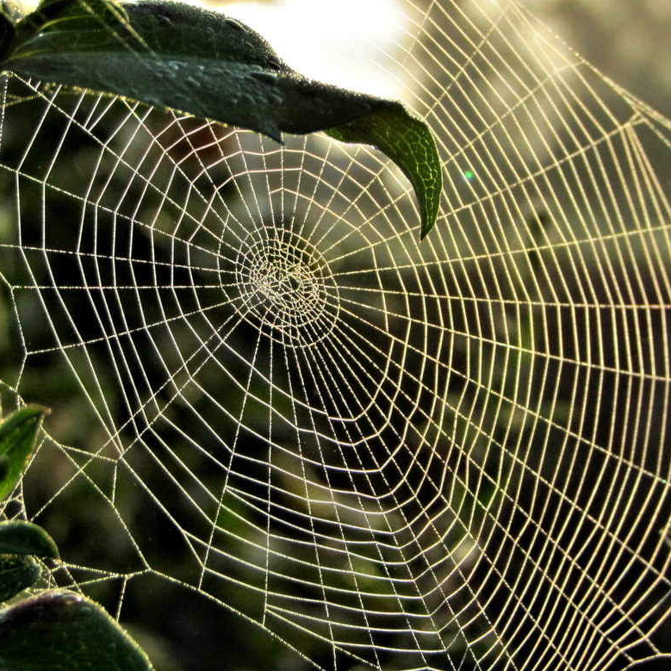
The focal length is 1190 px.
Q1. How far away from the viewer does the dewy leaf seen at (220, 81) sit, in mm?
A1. 273 mm

